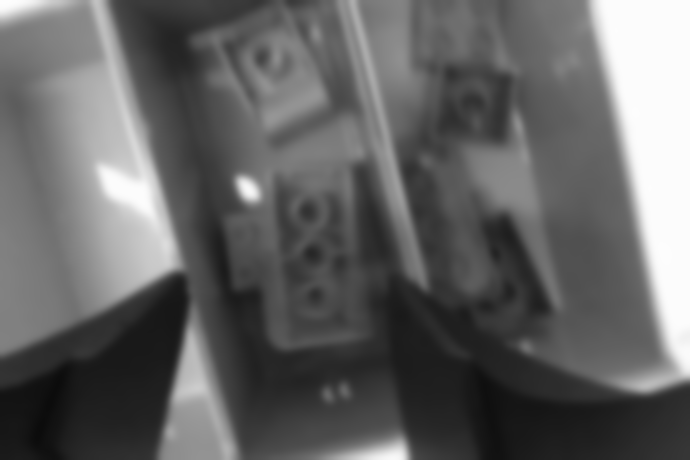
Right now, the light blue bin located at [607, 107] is five inches from the gripper tips.
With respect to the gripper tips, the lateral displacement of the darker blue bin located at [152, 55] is two inches to the left.
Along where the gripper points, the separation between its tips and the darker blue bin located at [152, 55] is three inches.
